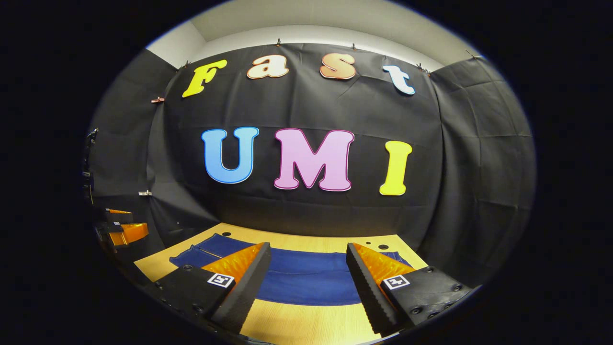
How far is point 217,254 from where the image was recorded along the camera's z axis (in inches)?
18.56

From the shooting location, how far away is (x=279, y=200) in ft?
2.484

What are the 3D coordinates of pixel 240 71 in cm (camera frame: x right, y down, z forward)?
(-39.4, -70.5, 64.2)

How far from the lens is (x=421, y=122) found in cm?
70.9

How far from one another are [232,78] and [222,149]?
1.599 ft

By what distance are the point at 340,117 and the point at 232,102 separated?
1.903ft

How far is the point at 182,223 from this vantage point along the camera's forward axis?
704 millimetres

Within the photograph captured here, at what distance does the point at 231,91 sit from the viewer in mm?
655

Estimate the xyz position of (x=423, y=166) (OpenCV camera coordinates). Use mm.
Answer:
(706, -71, 740)

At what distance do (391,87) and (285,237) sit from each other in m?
1.188

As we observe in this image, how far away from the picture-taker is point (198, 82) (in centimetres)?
63.6

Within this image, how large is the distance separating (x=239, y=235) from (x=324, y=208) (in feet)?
1.608

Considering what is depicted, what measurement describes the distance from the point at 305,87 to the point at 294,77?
0.100 meters

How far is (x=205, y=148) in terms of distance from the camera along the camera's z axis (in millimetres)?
689

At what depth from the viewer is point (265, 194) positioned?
2.463ft

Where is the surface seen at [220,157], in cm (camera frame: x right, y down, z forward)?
(-45.0, -11.1, 70.2)

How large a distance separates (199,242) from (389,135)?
113.9 cm

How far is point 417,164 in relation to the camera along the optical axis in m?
0.738
